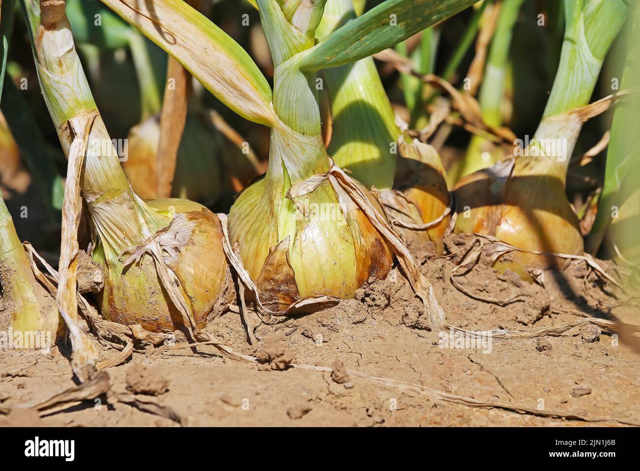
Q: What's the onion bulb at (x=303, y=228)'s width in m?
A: 0.074 m
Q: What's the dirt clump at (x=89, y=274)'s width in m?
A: 0.013 m
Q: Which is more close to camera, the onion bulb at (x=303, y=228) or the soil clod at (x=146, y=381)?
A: the soil clod
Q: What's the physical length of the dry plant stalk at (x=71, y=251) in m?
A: 0.128 m
